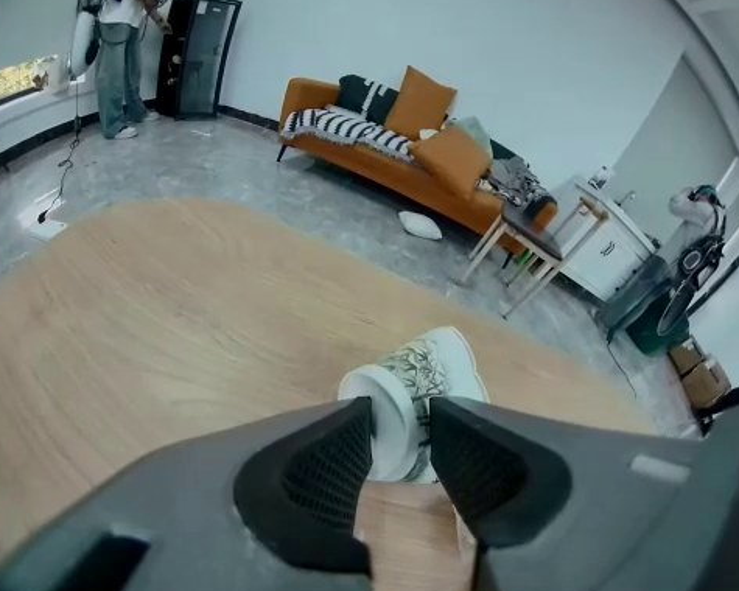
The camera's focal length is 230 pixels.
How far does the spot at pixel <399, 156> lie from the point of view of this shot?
Around 112 cm.
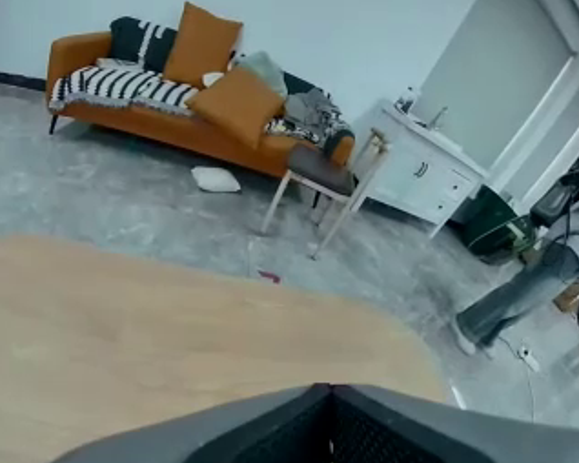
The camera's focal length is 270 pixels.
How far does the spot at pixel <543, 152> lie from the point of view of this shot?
Around 259 cm.
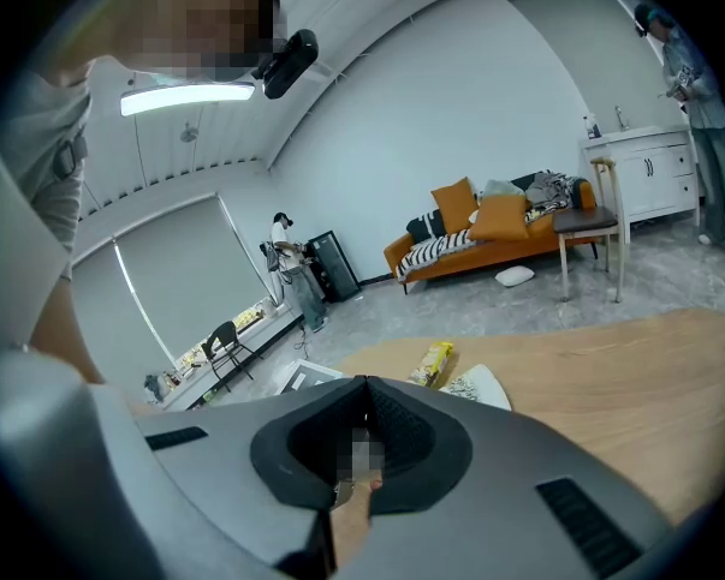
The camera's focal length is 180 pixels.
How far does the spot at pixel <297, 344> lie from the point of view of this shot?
Around 211 cm.
